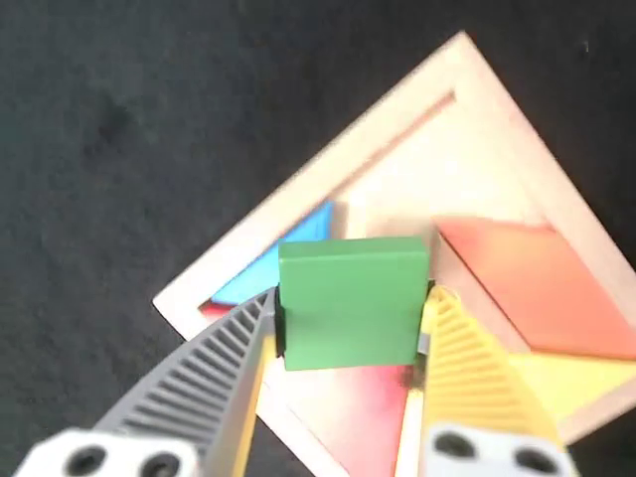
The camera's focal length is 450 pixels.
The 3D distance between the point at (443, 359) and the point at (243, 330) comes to 46 millimeters.
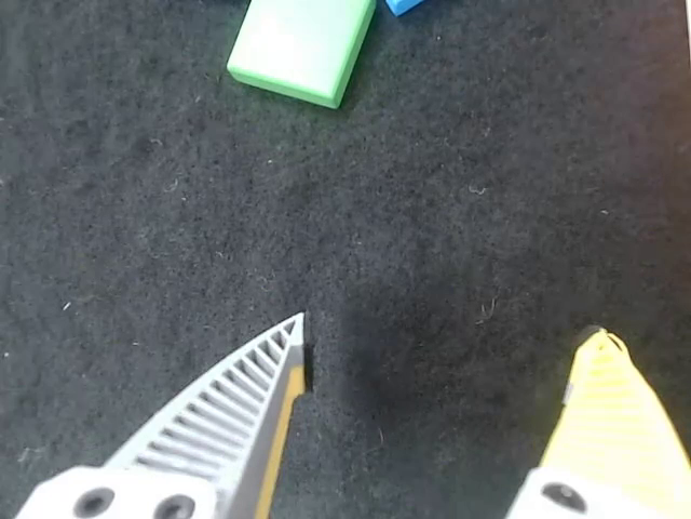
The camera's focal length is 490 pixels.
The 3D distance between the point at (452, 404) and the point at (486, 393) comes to 9 millimeters.
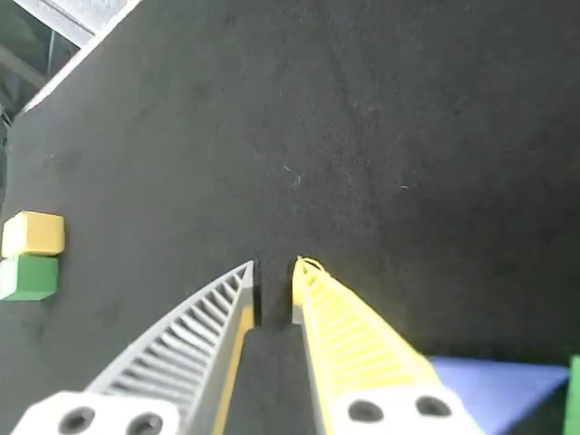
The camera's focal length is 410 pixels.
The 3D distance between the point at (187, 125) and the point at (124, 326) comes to 131 millimeters.
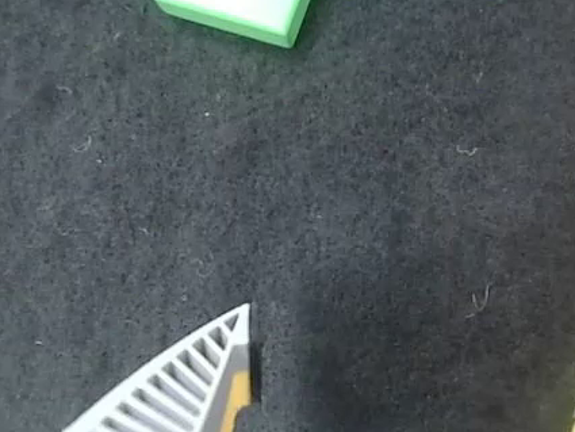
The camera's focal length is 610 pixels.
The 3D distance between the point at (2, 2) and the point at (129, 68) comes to 43 millimeters.
